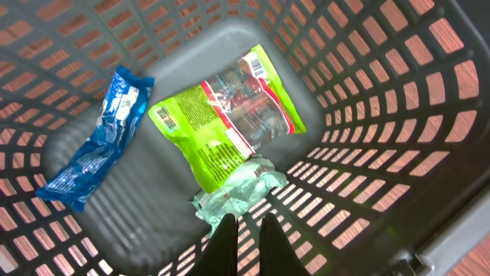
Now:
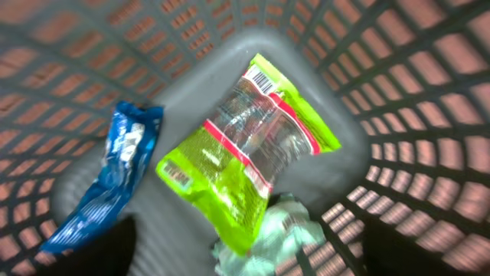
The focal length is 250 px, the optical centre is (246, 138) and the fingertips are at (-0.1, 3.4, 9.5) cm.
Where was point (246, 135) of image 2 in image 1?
[234, 103]
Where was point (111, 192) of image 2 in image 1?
[104, 148]
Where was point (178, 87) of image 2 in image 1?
[169, 61]
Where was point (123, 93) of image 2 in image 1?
[125, 58]
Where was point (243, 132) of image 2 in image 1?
[232, 100]
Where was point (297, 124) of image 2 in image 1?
[279, 109]
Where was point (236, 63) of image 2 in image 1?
[219, 47]
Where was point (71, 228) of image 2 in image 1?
[65, 178]
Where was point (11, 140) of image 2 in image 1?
[27, 84]
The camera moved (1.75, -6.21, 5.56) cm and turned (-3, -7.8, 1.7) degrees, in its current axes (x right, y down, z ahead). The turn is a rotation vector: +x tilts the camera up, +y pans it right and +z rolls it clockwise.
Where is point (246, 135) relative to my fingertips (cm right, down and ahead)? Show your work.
Match in image 1: (234, 103)
Lens distortion: small
Corrected for the turn = (234, 103) rotated by (3, 7.8, -1.7) degrees = (267, 89)
Shift in y = 89 - 135 = -46 px
Pixels from centre = 89 - 138 = -49 px
Depth = (focal length × move down - pixels from centre × move ahead) / shift = (250 × (-6.21) - (-49) × 5.56) / (-46) = (-1552.5 - (-272.44)) / (-46) = -1280.06 / (-46) = 27.8 cm
Right of the camera = (x - centre x) × depth / focal length = (246 - 246) × 27.8 / 250 = 0.0 cm
Down from the camera = (y - centre y) × depth / focal length = (135 - 138) × 27.8 / 250 = -0.3 cm
From the fingertips = (right, down, depth) - fingertips = (0.0, -0.3, 27.8) - (-0.1, 3.4, 9.5) = (0.1, -3.7, 18.3) cm
Would closing now pinch that exact spot? no
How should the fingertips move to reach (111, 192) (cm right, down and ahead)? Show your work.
Match in image 1: (104, 148)
Lens distortion: small
Corrected for the turn = (104, 148) rotated by (3, 7.8, -1.7) degrees = (146, 138)
Shift in y = 138 - 192 = -54 px
Pixels from centre = 138 - 138 = 0 px
Depth = (focal length × move down - pixels from centre × move ahead) / shift = (250 × (-6.21) - 0 × 5.56) / (-54) = (-1552.5 - 0) / (-54) = -1552.5 / (-54) = 28.8 cm
Right of the camera ≈ -15.8 cm
Down from the camera ≈ 6.2 cm
From the fingertips = (right, down, depth) - fingertips = (-15.8, 6.2, 28.8) - (-0.1, 3.4, 9.5) = (-15.7, 2.8, 19.3) cm
Would closing now pinch that exact spot? no
